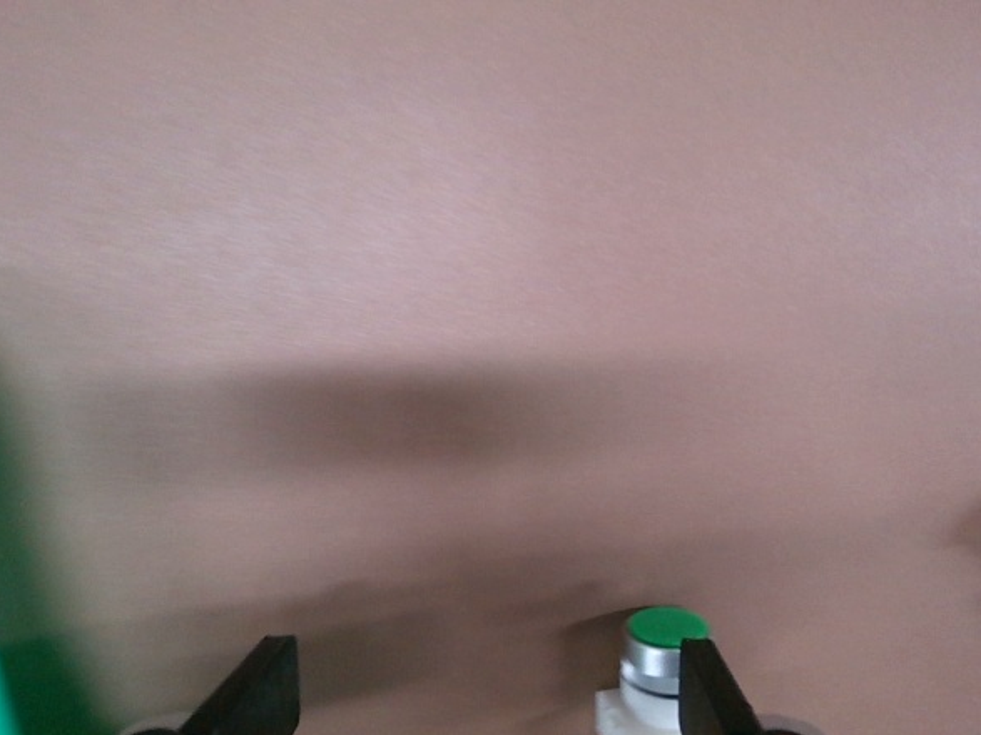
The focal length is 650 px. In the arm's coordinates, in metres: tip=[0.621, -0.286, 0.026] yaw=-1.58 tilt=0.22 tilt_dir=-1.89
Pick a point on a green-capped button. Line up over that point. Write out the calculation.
Green-capped button: at (662, 627)
Going straight down, the gripper lands at: (473, 594)
Error right in the picture ≈ 0.056 m
Error up in the picture ≈ -0.011 m
Picture right, in the arm's axes = (cos(yaw), sin(yaw)) = (cos(-1.58), sin(-1.58)) = (-0.009, -1.000)
Picture up, in the arm's axes = (-sin(yaw), cos(yaw)) = (1.000, -0.009)
Move = error right × picture right + error up × picture up = 0.056 × (-0.009, -1.000) + (-0.011) × (1.000, -0.009) = (-0.012, -0.056) m
Target = tip + move = (0.621, -0.286) + (-0.012, -0.056) = (0.609, -0.342) m
Length of the move = √((-0.012)² + (-0.056)²) = 0.057 m
Already lined up (within 0.02 m)? 0.057 ≥ 0.02, so no
